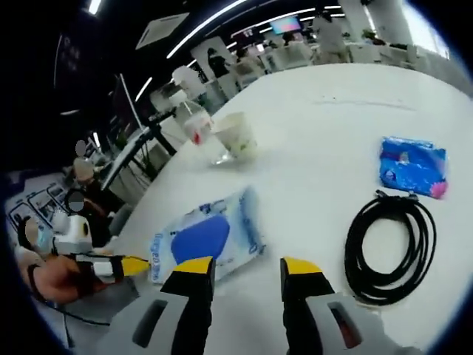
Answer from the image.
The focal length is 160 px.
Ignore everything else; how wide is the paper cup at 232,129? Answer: 5.4 centimeters
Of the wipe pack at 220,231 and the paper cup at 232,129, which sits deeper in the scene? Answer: the paper cup
